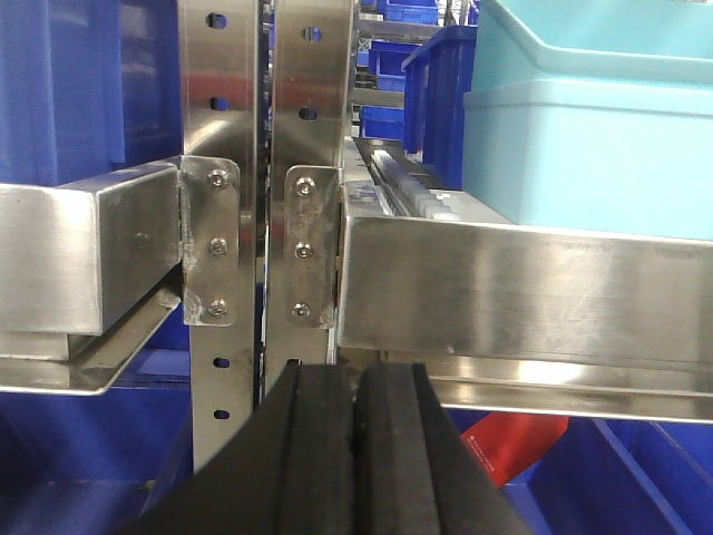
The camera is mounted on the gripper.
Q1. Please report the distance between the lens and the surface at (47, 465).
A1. 95.8 centimeters

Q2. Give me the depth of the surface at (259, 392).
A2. 46.8 centimeters

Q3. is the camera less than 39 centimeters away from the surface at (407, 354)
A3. Yes

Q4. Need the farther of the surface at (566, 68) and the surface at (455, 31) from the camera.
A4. The surface at (455, 31)

